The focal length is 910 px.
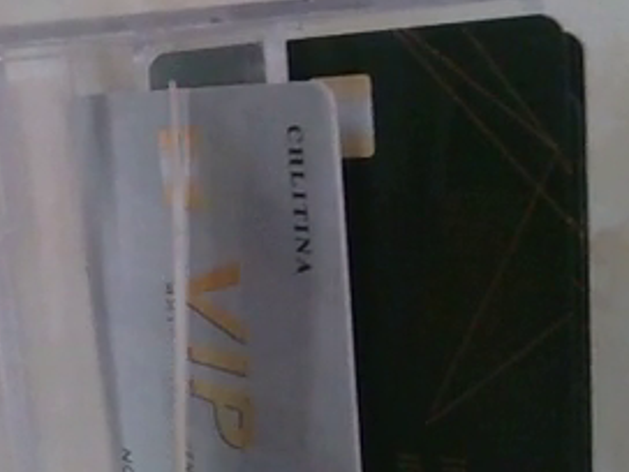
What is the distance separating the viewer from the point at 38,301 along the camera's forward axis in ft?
0.52

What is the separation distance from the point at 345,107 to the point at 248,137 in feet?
0.05

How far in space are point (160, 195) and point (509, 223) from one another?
45 millimetres

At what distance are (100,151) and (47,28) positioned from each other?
33mm

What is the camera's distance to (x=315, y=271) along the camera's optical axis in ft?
0.37

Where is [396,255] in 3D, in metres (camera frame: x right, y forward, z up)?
(0.010, 0.124, -0.003)

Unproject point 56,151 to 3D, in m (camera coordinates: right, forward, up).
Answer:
(-0.045, 0.154, 0.015)

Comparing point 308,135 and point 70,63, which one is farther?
point 70,63

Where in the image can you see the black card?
[479, 334]

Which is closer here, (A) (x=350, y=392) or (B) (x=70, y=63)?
(A) (x=350, y=392)

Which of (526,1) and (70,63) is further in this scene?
(526,1)

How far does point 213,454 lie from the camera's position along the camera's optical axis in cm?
12.6

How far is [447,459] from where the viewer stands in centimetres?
12.8

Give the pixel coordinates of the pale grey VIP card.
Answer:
(241,334)

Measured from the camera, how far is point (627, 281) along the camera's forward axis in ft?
0.71

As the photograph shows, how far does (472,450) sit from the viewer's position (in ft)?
0.42

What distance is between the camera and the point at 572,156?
0.12 metres

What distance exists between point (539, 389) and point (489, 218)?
0.02 meters

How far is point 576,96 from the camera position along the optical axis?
0.12 metres
